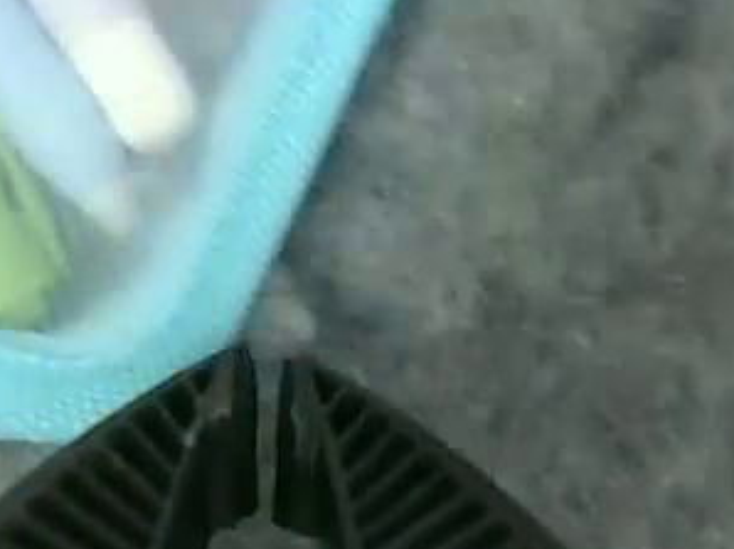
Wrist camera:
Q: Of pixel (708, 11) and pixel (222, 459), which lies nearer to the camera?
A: Pixel (222, 459).
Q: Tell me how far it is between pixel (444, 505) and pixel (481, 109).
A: 0.065 meters.
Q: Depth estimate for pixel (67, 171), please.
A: 0.143 meters.
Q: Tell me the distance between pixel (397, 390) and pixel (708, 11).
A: 0.071 meters.
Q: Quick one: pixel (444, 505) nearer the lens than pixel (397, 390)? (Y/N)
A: Y.
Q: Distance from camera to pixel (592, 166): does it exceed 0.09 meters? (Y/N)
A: Y.
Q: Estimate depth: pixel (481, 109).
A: 0.153 meters.
